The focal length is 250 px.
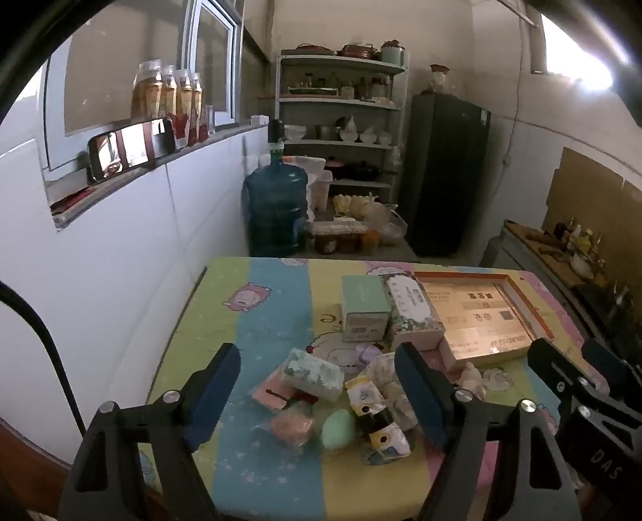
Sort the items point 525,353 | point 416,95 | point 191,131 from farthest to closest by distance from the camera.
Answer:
point 416,95, point 191,131, point 525,353

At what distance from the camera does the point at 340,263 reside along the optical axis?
552mm

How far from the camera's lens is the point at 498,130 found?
1.410 m

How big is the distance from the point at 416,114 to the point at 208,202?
6.459 feet

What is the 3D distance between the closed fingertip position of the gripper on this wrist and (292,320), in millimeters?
287

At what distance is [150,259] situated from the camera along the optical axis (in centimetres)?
32.6

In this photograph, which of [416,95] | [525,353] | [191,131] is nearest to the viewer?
[525,353]

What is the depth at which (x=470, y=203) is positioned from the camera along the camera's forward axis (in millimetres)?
1818

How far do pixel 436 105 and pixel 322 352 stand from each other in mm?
1919

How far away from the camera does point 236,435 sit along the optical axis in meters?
0.251

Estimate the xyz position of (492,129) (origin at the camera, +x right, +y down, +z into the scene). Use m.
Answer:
(1.549, -1.349, 1.479)

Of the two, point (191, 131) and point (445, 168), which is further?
point (445, 168)

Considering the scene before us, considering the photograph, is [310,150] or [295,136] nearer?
[295,136]

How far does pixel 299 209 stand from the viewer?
1027 mm

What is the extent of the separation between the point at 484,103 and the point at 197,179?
2.506 m

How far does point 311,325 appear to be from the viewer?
0.406 metres

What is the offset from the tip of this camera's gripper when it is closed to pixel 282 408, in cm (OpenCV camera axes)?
(-4.5, 12.5, 14.4)

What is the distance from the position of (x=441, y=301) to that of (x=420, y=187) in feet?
5.346

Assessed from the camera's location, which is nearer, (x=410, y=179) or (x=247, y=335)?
(x=247, y=335)

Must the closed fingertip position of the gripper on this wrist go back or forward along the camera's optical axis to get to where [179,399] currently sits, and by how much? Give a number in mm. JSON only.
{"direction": "back", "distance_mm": 63}

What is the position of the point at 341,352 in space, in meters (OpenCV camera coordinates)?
(0.035, 0.110, 0.363)

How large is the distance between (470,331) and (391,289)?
0.595 feet

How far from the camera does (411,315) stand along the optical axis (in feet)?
1.144

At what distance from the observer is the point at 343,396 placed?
30.4 cm

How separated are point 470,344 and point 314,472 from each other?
0.328 meters

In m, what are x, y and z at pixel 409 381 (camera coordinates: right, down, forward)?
(0.039, 0.044, 0.096)

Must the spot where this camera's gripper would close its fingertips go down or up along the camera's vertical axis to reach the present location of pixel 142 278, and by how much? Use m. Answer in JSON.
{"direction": "up", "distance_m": 0.037}
